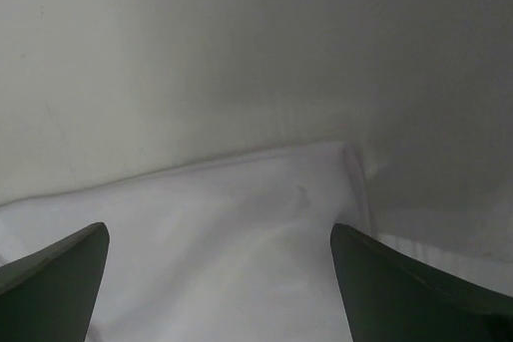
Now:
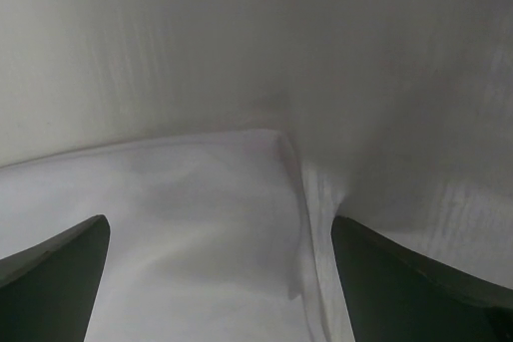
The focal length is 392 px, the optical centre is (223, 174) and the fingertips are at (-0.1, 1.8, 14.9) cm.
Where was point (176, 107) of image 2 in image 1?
[248, 126]
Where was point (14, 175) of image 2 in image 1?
[111, 192]
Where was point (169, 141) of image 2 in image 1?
[242, 158]
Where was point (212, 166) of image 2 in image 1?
[281, 179]
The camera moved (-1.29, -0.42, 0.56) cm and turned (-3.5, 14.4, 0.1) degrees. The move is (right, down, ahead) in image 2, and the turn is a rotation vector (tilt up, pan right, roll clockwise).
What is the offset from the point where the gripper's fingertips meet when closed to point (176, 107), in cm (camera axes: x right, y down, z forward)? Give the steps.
In image 1: (248, 126)
Lens distortion: small
With the camera's turn undone = (248, 126) rotated by (3.5, -14.4, -0.1) degrees = (148, 100)
Parallax in x = 148 - 176 = -28 px
Pixels from centre = 148 - 223 = -75 px
Depth = (focal length * move right - pixels from centre * move ahead) / parallax = (392 * (-1.29) - (-75) * 0.56) / (-28) = (-505.68 - (-42)) / (-28) = -463.68 / (-28) = 16.6 cm
Right of the camera = (x - centre x) * depth / focal length = (176 - 223) * 16.6 / 392 = -2.0 cm
Down from the camera = (y - centre y) * depth / focal length = (107 - 174) * 16.6 / 392 = -2.8 cm
From the fingertips = (right, down, depth) - fingertips = (-2.0, -2.8, 16.6) - (-0.1, 1.8, 14.9) = (-1.9, -4.6, 1.7) cm
If I closed now, would that point be between the fingertips? no
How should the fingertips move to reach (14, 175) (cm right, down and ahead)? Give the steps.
In image 1: (111, 192)
Lens distortion: small, but there's too little parallax to triangulate reliably
Depth by eye: about 21.0 cm
Right of the camera: about -11.4 cm
Down from the camera: about 0.1 cm
From the fingertips = (right, down, depth) - fingertips = (-11.4, 0.1, 21.0) - (-0.1, 1.8, 14.9) = (-11.3, -1.7, 6.1) cm
If I closed now, would that point be between the fingertips? no
